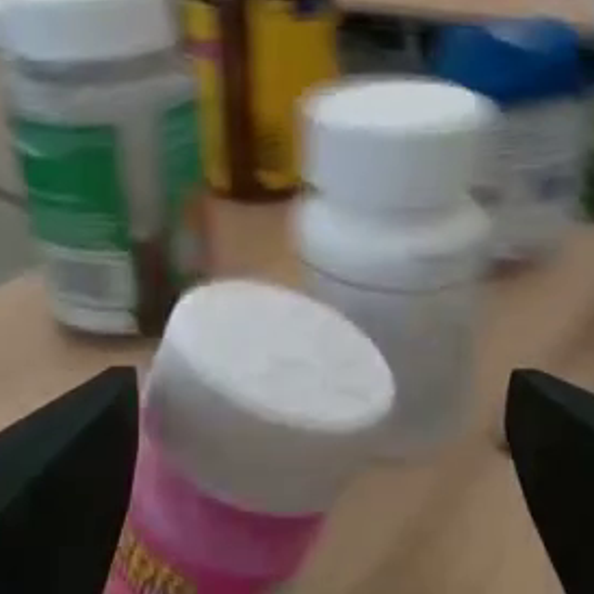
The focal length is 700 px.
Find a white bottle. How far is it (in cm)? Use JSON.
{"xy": [399, 128], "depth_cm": 15.3}
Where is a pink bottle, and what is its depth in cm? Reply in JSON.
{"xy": [269, 382], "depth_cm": 10.3}
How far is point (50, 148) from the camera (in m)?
0.208
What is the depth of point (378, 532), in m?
0.173
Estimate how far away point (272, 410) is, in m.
0.099
